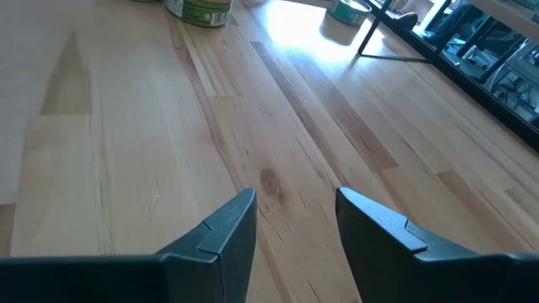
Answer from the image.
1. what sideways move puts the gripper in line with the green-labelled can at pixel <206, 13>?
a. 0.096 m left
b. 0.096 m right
a
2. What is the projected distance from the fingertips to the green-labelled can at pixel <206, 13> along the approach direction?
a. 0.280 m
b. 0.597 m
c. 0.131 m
a
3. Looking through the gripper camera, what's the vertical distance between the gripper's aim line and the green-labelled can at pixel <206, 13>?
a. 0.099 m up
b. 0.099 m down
a
